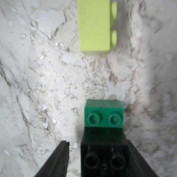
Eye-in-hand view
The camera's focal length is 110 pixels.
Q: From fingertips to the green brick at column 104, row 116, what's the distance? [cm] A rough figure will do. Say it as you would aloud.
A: Three centimetres
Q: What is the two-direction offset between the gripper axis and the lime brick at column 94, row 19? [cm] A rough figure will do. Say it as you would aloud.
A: Right: zero centimetres; up: nine centimetres
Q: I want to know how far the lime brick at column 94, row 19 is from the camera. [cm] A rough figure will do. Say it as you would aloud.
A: Seven centimetres
